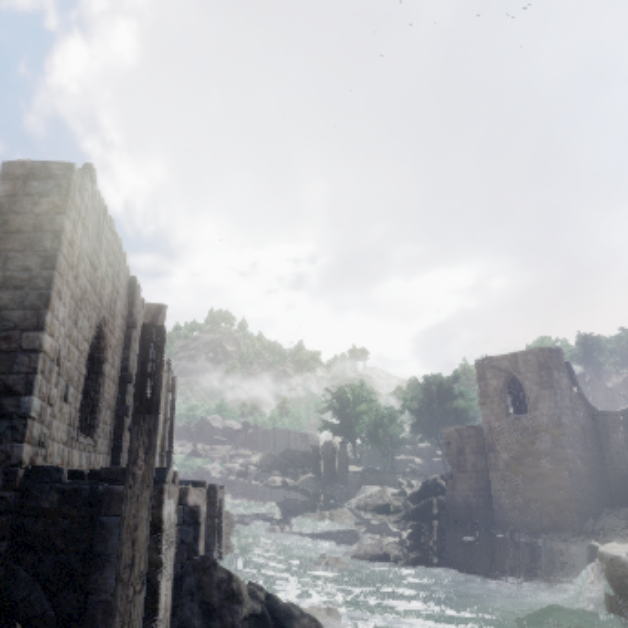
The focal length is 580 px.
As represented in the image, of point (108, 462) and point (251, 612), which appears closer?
point (251, 612)

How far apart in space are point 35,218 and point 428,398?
7238cm

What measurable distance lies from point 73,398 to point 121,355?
560 centimetres

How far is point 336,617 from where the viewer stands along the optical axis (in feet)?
63.0

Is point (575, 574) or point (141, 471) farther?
point (575, 574)

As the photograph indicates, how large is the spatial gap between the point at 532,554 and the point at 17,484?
1352 inches

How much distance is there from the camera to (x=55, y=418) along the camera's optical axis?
12.0 m

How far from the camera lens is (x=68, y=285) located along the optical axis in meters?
10.9

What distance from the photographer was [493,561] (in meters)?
37.1

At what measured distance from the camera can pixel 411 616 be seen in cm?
2718

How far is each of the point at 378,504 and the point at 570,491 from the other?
16.8 m

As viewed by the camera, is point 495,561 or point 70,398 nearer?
point 70,398

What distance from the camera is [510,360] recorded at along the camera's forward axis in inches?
1733

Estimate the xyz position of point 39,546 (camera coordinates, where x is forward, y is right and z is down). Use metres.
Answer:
(9.11, -4.24, 3.47)

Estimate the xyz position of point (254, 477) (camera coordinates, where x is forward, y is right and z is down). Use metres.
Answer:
(80.96, -8.43, 21.02)

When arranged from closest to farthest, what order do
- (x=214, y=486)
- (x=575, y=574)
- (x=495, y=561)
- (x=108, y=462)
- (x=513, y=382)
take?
1. (x=108, y=462)
2. (x=214, y=486)
3. (x=575, y=574)
4. (x=495, y=561)
5. (x=513, y=382)

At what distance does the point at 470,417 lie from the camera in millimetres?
76779

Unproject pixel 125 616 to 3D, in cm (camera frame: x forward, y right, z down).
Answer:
(565, -177, 272)

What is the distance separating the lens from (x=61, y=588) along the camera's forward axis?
9026mm

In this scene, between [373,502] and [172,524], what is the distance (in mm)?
44062

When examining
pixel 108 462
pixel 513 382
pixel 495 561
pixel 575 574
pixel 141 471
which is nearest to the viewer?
pixel 141 471

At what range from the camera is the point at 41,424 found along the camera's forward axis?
10.0 meters

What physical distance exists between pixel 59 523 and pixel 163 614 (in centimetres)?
231
